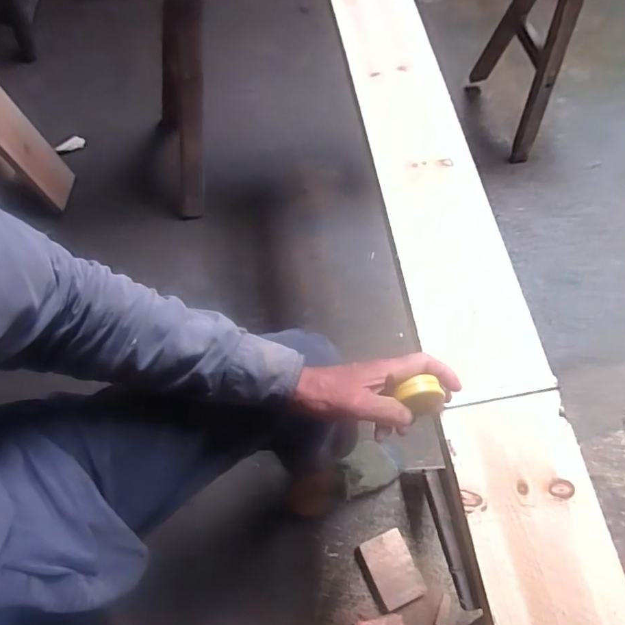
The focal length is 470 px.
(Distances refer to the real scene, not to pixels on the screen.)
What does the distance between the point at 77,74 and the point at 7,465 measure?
141.1cm

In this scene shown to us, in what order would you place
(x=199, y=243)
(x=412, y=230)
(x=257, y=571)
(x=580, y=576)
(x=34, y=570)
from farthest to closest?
(x=199, y=243) → (x=257, y=571) → (x=412, y=230) → (x=580, y=576) → (x=34, y=570)

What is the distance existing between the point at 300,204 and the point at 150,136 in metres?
0.49

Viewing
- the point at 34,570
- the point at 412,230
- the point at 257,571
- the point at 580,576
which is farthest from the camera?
the point at 257,571

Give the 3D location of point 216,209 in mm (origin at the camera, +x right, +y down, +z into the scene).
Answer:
(-243, -249, 1210)

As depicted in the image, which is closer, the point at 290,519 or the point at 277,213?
the point at 290,519

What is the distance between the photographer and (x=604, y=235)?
129.5 cm

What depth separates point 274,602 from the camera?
817mm

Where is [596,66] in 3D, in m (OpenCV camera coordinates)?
(0.921, -0.786, 1.691)

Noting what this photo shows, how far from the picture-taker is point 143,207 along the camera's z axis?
3.986ft

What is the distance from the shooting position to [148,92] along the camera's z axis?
4.892 feet

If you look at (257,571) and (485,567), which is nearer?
(485,567)

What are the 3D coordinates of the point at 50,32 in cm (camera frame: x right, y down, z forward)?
(-75.7, -79.2, 143.9)

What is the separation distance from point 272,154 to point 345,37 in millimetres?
598

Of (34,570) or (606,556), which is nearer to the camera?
(34,570)

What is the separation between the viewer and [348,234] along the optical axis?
4.022 ft

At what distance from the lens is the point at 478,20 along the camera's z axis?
1.64 m

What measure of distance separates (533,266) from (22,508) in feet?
3.97

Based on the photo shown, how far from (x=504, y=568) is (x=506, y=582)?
11 millimetres

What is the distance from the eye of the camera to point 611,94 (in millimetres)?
1637

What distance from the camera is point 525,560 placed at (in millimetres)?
413

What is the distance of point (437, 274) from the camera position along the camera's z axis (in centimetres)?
56.6

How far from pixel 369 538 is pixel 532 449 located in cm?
48.9
